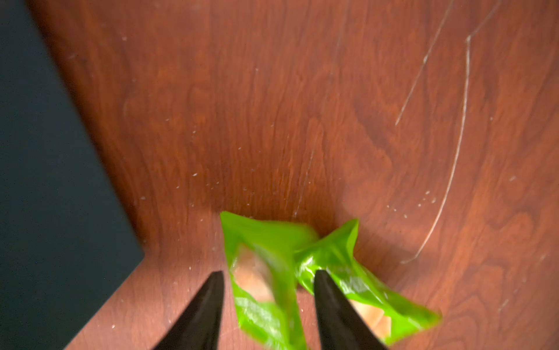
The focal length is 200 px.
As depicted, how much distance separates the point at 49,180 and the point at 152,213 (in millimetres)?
48

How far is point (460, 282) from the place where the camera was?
0.122 metres

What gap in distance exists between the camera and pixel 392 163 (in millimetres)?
105

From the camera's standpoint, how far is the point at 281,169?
110mm

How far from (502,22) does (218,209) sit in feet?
0.526

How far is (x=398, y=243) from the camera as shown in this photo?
11.7 centimetres

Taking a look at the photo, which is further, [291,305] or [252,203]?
[252,203]

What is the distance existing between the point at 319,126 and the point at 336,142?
0.039 ft

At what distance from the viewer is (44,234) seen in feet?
0.260

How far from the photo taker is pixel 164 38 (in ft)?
0.314

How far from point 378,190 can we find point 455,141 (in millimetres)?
43

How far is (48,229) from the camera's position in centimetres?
8.0

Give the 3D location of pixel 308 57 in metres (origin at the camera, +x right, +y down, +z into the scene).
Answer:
(0.018, -0.052, 0.094)

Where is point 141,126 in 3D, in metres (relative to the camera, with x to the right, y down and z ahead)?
(-0.071, -0.024, 0.108)

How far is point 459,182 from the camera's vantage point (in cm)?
10.6
